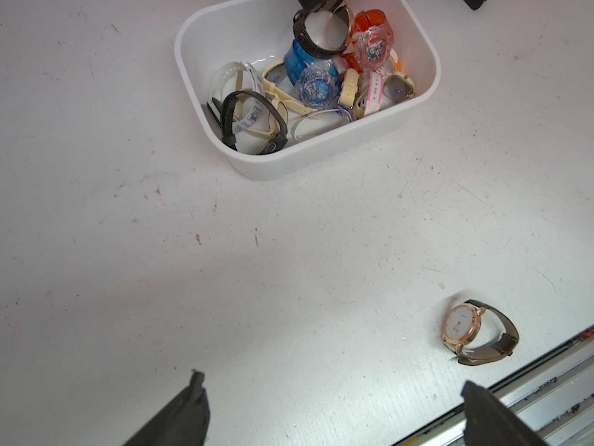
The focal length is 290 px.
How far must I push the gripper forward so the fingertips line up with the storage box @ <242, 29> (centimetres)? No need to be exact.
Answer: 31
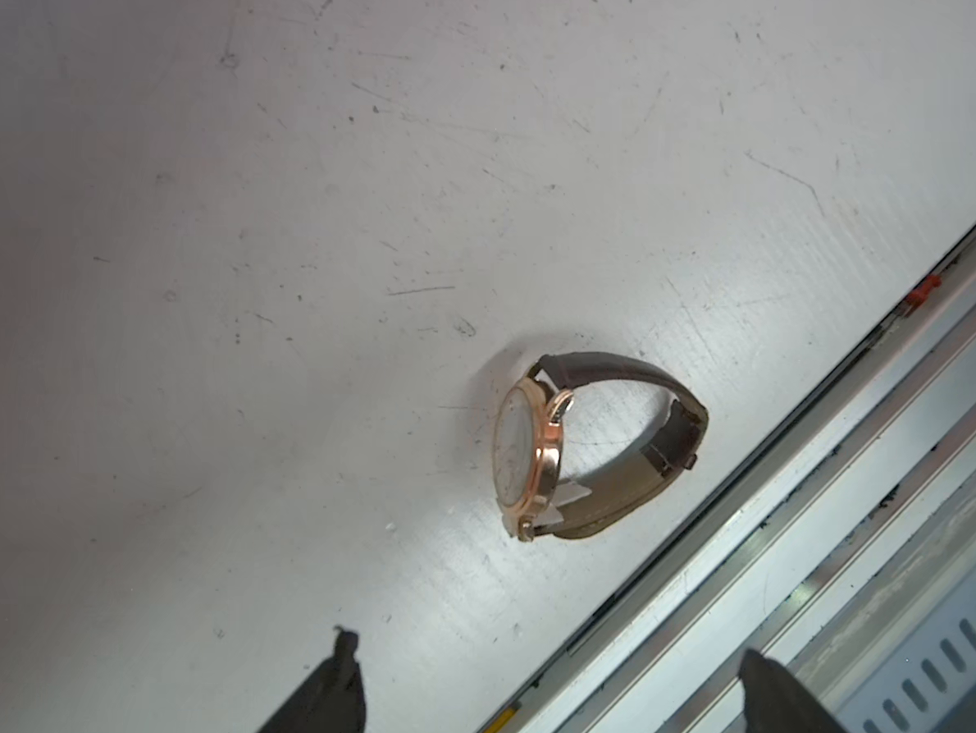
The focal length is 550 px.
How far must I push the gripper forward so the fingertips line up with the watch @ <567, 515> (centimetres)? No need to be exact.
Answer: 8
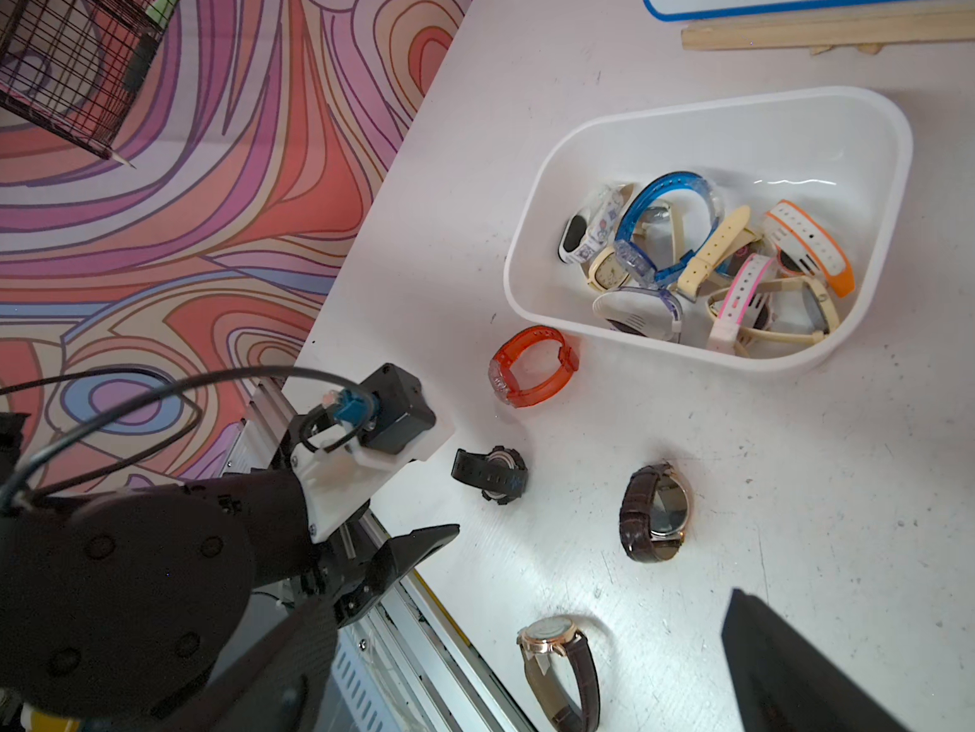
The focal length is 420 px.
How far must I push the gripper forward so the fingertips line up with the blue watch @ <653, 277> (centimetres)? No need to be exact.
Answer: 25
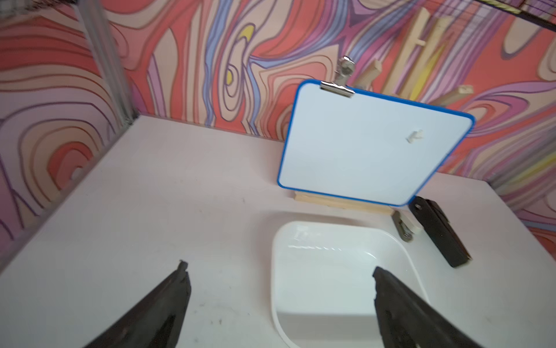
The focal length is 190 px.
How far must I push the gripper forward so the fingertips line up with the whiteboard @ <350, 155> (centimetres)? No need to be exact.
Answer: 28
